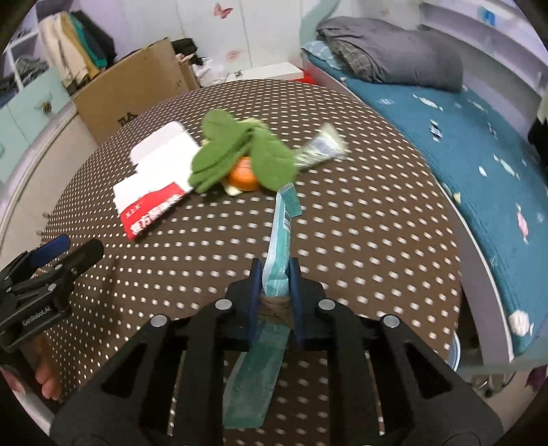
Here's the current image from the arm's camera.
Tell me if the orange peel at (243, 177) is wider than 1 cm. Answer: Yes.
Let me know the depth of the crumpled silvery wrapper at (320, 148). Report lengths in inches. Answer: Somewhere near 6.9 in.
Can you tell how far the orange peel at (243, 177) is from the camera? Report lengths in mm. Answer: Roughly 162 mm.
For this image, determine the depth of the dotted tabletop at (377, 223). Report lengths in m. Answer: Its depth is about 0.140 m.
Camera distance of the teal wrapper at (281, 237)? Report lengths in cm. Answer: 12.7 cm, roughly.
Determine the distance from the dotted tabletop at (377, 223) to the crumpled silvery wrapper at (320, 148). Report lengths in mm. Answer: approx 81 mm
